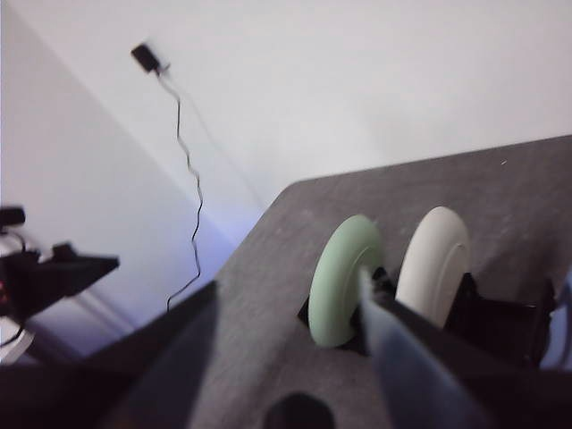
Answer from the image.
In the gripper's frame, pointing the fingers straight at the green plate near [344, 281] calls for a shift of 67mm to the right and 199mm down.
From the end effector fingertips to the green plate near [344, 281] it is 398mm.
